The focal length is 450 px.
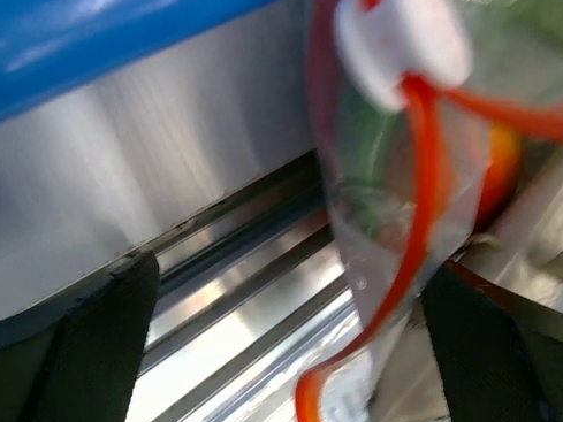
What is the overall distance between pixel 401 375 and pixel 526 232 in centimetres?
7.3

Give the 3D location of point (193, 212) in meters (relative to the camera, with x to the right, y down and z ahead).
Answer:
(-0.035, 0.000, 0.182)

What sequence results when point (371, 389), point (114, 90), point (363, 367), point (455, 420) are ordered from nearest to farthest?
point (455, 420)
point (114, 90)
point (371, 389)
point (363, 367)

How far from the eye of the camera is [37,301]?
153 millimetres

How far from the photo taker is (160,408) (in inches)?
7.19

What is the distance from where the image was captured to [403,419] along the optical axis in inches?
7.05

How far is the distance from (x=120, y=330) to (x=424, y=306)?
9.5 centimetres

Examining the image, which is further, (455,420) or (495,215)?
(495,215)

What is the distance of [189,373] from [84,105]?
0.374 feet

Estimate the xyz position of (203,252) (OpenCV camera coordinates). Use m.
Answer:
(-0.032, 0.017, 0.185)

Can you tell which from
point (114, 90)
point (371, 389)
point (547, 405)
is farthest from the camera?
point (371, 389)

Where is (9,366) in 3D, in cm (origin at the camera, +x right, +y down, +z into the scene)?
(-4.5, 2.5, 7.4)

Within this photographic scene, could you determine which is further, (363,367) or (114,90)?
(363,367)

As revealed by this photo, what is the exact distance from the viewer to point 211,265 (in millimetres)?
188

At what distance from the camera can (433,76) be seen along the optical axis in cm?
9.8

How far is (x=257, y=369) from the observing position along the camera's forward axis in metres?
0.21

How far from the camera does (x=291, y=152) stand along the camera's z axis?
0.664 feet

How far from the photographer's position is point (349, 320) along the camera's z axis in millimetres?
238

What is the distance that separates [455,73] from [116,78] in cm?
11.2

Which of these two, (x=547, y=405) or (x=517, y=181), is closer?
(x=547, y=405)

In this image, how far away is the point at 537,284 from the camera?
14.6 cm

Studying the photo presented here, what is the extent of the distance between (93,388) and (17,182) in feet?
0.25

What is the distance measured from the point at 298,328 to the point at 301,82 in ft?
0.38
